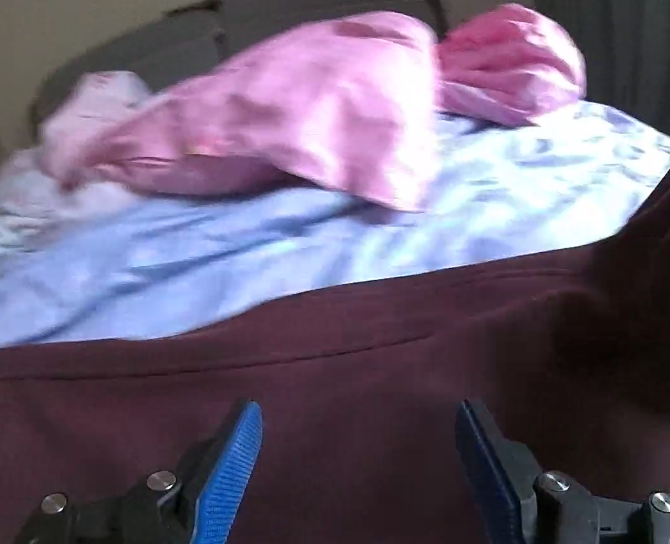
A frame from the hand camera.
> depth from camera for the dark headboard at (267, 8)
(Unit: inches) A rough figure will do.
53 in
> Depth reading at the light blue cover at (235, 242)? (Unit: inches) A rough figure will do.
15 in
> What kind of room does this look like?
A bedroom
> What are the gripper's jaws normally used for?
Grasping objects
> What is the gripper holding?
Nothing; its jaws are open
